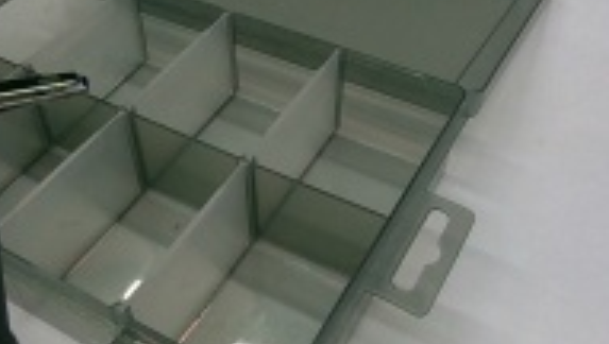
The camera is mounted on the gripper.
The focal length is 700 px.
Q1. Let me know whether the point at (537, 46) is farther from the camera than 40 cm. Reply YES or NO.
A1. NO.

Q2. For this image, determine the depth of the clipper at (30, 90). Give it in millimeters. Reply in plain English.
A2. Along the camera's viewing axis, the clipper at (30, 90) is 219 mm out.

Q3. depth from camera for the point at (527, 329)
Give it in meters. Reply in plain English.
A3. In camera coordinates, the point at (527, 329) has a depth of 0.222 m.

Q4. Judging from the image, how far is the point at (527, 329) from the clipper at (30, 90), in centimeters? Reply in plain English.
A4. From the point at (527, 329) to the clipper at (30, 90) it is 17.6 cm.

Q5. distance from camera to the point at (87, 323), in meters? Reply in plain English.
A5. In camera coordinates, the point at (87, 323) has a depth of 0.190 m.

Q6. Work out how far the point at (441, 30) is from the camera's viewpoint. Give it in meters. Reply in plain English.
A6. The z-distance from the camera to the point at (441, 30) is 0.329 m.

